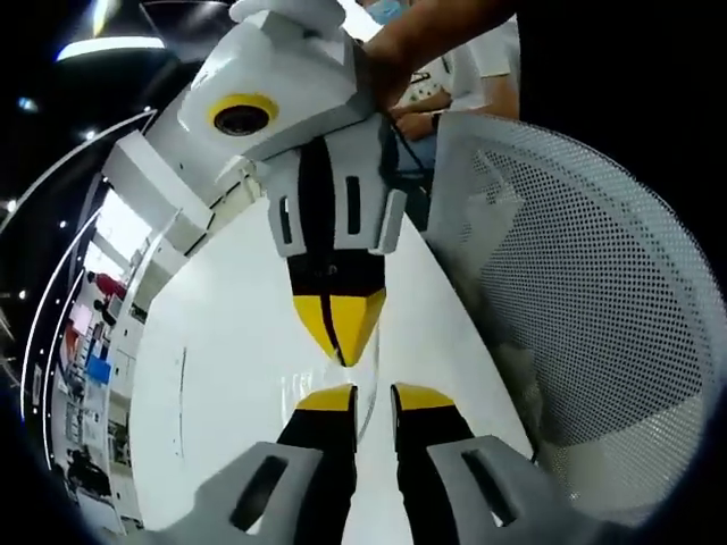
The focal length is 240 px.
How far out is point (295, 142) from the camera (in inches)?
4.24

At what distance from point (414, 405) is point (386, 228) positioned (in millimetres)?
79

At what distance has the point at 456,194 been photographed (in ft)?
0.771

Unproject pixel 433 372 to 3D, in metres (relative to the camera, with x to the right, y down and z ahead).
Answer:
(0.063, 0.098, 0.217)

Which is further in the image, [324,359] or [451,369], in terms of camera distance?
[324,359]

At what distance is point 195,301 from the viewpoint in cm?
54.9

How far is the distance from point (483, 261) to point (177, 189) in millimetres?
4718

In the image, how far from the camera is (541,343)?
0.558 ft

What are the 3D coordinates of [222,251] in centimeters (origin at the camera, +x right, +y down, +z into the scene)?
(-44.6, -6.5, 63.1)

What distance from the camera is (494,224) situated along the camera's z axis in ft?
0.659

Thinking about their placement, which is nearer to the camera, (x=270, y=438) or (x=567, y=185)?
(x=567, y=185)

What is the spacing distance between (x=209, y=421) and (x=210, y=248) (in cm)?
60.8

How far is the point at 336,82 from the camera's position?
0.068m

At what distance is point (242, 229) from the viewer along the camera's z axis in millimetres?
638

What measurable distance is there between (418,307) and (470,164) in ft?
0.535

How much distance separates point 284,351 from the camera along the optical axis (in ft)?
1.027

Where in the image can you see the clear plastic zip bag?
(360, 412)

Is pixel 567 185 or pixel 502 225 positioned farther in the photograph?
pixel 502 225
